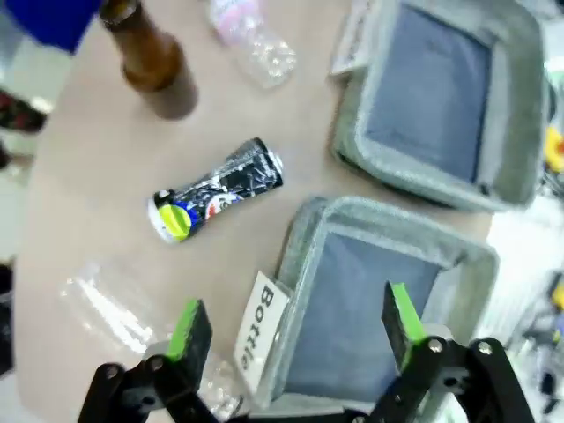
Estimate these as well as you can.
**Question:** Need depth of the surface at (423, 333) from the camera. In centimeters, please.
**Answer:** 9.7

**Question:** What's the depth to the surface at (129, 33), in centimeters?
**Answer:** 15.9

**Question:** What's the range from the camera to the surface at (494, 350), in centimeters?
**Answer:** 8.0

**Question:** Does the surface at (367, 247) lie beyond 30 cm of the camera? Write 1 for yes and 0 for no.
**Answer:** 1

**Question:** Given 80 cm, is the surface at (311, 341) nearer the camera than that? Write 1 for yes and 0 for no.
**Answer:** 1

